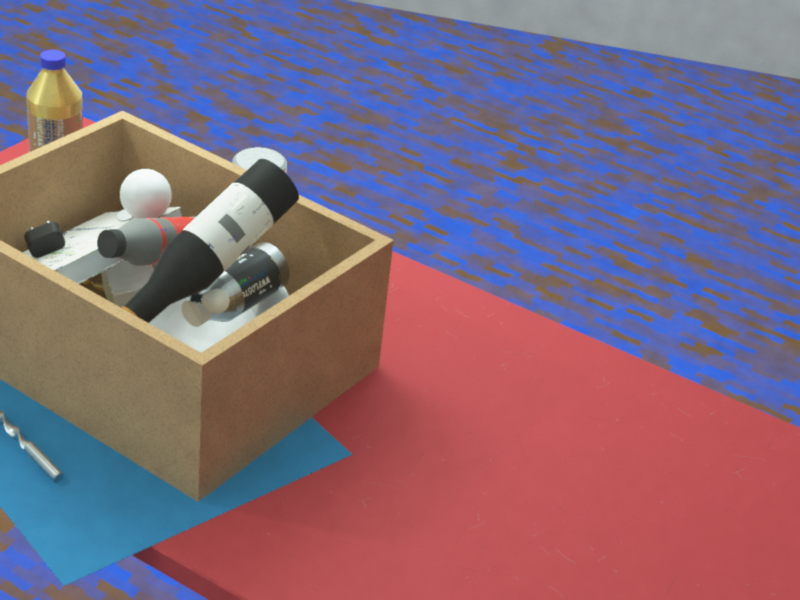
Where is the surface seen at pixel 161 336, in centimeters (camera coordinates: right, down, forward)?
(-22.4, 3.4, 135.2)

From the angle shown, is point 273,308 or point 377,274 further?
point 377,274

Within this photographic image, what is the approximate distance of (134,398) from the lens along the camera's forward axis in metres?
1.41

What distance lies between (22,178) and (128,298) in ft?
0.58

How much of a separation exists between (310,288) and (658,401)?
44.3 centimetres

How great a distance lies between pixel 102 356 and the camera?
1411mm

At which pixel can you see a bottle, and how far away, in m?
[243, 284], 1.509 m

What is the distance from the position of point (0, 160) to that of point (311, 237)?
558 millimetres

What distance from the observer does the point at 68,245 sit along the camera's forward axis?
1595mm

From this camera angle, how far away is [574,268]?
3.57 metres

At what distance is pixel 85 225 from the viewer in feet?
5.50

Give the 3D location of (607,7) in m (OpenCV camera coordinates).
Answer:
(0.666, -0.939, 4.621)

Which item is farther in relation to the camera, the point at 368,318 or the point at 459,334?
the point at 459,334

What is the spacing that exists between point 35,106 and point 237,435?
1.978ft

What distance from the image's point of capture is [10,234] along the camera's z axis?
5.295 ft

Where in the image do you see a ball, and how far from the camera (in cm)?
(145, 194), 157.8 cm

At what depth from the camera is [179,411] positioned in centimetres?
137.3

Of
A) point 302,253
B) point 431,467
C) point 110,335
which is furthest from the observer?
point 302,253

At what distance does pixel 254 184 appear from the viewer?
4.836 ft
